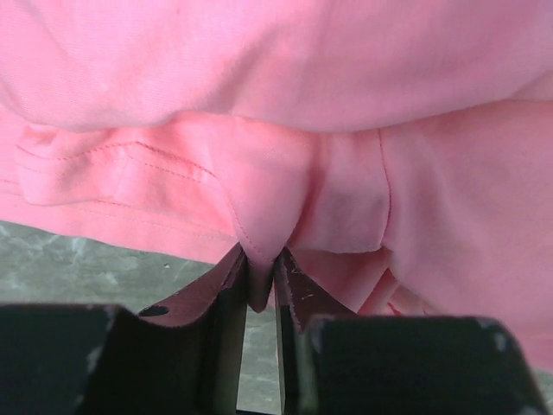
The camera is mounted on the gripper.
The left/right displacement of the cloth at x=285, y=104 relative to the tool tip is one centimetre to the right.
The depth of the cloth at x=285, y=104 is ten centimetres.
